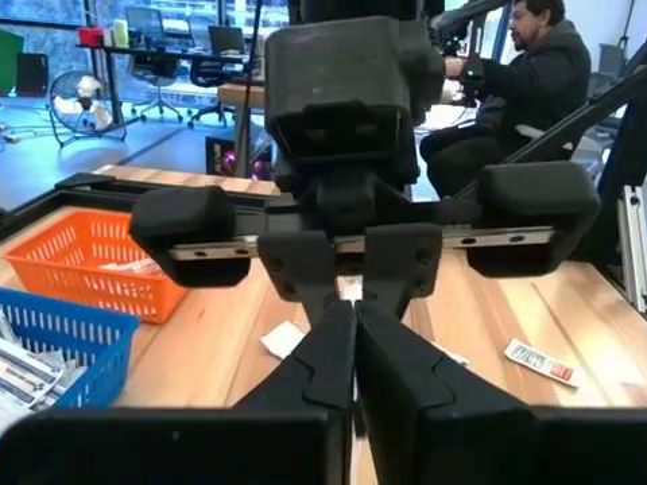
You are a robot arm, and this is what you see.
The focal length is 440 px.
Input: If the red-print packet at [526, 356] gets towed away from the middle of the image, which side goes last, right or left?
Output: left
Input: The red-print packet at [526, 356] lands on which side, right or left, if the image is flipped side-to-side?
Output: left
